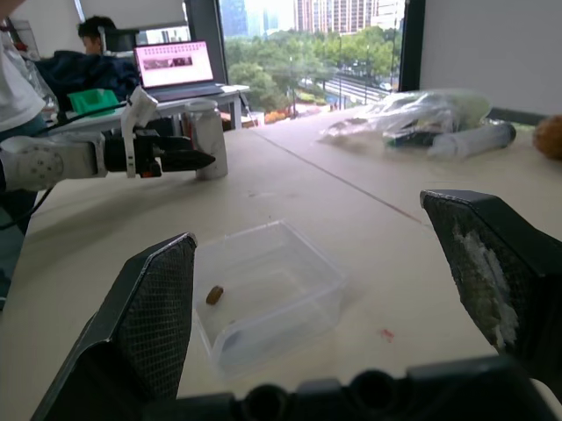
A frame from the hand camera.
Q: Of the two, the spot at pixel (157,165) and the laptop at pixel (176,67), which one is farther back?
A: The laptop at pixel (176,67).
Q: Which is more close to camera, the spot at pixel (271,360) or the spot at pixel (258,204)?
A: The spot at pixel (271,360).
Q: In terms of distance to the camera, which is greater: the spot at pixel (148,402) or the spot at pixel (52,219)?
A: The spot at pixel (52,219).
Q: Find the depth of the spot at pixel (383,190).
A: 43.8 centimetres.
Q: How far away does the spot at pixel (206,136) sit from the point where this was shot?
A: 48.6 centimetres.
Q: Please determine how far apart the laptop at pixel (176,67) and the spot at pixel (148,402) are.
A: 166.7 centimetres.
Q: How far would I have to move to get from the spot at pixel (52,219) to the spot at pixel (157,165) in a straight line?
A: 14.1 centimetres.
Q: Find the distance between the spot at pixel (271,360) and the spot at pixel (206,136).
A: 34.6 centimetres.
